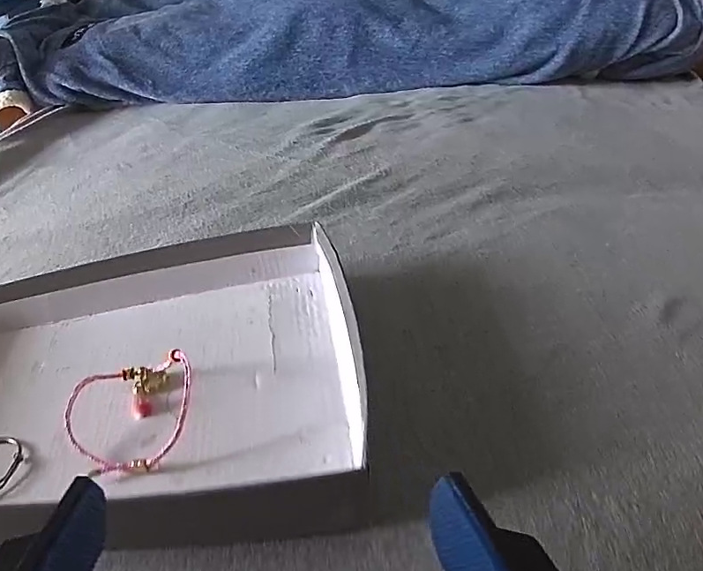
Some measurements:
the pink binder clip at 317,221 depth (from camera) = not in frame
shallow grey tray position in the image = 212,515
front-most of pixel 686,541, pixel 295,86 = pixel 686,541
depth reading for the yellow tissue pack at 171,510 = not in this picture
